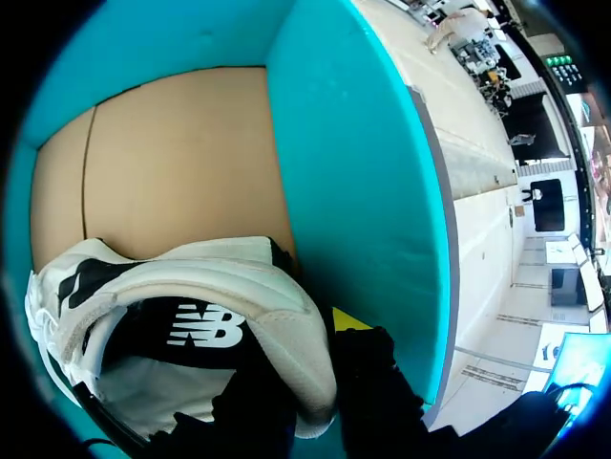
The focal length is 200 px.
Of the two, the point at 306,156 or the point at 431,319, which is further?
the point at 306,156

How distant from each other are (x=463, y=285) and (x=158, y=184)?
8.057 feet

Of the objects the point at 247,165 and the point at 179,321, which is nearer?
the point at 179,321

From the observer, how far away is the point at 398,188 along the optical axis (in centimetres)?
6.8

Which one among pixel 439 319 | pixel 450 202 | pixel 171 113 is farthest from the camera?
pixel 450 202

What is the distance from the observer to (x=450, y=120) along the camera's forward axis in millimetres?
1844

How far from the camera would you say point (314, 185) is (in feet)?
0.41

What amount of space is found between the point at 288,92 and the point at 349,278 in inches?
5.53

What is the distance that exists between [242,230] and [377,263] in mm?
115

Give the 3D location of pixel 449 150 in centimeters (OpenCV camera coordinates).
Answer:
(144.3, -93.5, 173.9)

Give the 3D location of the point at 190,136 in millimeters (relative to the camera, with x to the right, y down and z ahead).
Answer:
(-112, -87, 134)

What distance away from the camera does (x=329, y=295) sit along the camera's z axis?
138 mm

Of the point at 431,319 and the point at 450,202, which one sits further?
the point at 450,202

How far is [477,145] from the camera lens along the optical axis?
229.8 cm

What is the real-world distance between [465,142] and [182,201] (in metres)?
3.13

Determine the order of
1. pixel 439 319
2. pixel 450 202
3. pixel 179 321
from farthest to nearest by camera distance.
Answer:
pixel 450 202
pixel 179 321
pixel 439 319

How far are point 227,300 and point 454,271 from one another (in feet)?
1.28

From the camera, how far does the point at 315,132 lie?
0.11m

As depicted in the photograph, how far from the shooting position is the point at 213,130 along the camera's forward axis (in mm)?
143

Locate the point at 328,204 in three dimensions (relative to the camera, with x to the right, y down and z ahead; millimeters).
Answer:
(6, -18, 114)

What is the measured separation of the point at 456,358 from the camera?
1.94 metres

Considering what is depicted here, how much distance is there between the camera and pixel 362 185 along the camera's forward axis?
8.6cm

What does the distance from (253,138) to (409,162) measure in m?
0.15
